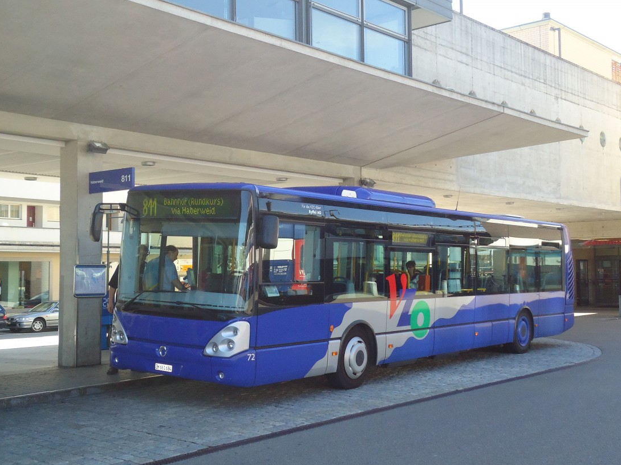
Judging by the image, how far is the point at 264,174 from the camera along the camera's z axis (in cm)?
1682

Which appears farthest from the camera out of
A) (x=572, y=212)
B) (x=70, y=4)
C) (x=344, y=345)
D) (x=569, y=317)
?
(x=572, y=212)

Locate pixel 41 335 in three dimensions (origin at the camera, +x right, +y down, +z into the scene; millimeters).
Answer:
(-8106, 3106, 21474)

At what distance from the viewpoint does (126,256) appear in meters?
9.54

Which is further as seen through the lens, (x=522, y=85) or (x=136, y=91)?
(x=522, y=85)

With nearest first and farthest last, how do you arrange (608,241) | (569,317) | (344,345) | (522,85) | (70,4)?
(70,4) < (344,345) < (569,317) < (522,85) < (608,241)

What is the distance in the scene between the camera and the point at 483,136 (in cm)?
1686

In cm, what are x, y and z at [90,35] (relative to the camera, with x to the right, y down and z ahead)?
(-291, -261, 939)

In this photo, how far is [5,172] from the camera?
1694 cm

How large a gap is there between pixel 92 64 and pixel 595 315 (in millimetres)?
26678

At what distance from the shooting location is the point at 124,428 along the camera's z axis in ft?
25.8

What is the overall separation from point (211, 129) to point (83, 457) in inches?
320

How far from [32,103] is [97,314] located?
371cm

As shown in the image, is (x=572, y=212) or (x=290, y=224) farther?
(x=572, y=212)

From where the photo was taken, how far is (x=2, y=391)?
31.9 ft

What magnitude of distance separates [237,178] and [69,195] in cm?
612

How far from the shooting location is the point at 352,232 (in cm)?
1052

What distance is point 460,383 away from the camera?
11.1 m

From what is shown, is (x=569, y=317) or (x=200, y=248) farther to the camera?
(x=569, y=317)

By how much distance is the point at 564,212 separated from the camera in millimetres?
30681

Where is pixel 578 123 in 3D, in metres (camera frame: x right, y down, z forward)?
(10.39, -4.21, 27.29)

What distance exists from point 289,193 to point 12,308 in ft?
105

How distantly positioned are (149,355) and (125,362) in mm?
490
